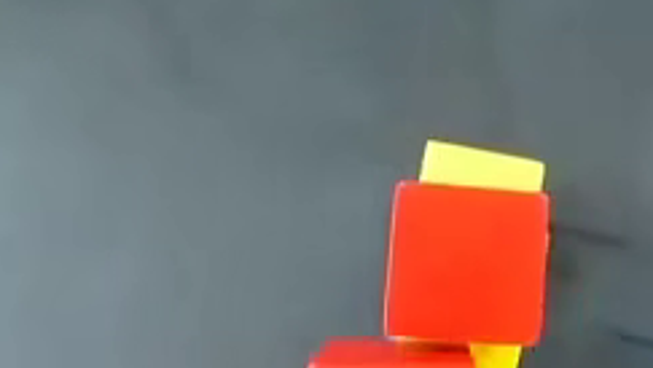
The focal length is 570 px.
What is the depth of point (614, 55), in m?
0.234
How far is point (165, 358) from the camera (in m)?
0.223
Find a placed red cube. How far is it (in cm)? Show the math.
Position in the image: (468, 248)
Edges: (388, 259), (543, 270)
Span in pixels = √((543 − 388)² + (270 − 259)²) = 155 px
Physical span ≈ 3.0 cm
Depth = focal length × physical span / span in pixels = 570 × 3.0 / 155 = 11.0 cm
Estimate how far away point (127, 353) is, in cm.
22.4
